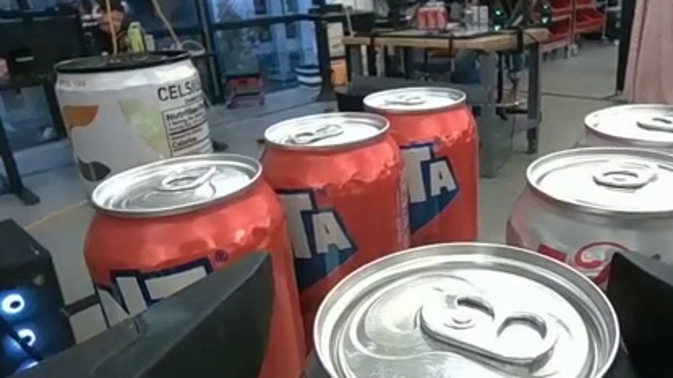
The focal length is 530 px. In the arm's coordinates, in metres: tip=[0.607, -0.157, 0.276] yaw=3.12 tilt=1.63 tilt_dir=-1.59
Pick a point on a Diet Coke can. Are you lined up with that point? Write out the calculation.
Diet Coke can: at (467, 339)
Where the gripper would land if it went straight down: (457, 292)
Gap right in the image ≈ 0.000 m
Gap up in the image ≈ -0.015 m
Image right, in the arm's axes = (cos(yaw), sin(yaw)) = (cos(3.12), sin(3.12)) = (-1.000, 0.022)
Image up, in the arm's axes = (-sin(yaw), cos(yaw)) = (-0.022, -1.000)
Move = gap right * image right + gap up * image up = 0.000 * (-1.000, 0.022) + (-0.015) * (-0.022, -1.000) = (0.000, 0.015) m
New position = tip + move = (0.607, -0.157) + (0.000, 0.015) = (0.607, -0.142) m
Distance to move = sqrt(0.000^2 + 0.015^2) = 0.015 m
Lined up (within 0.02 m)? 0.015 < 0.02, so yes
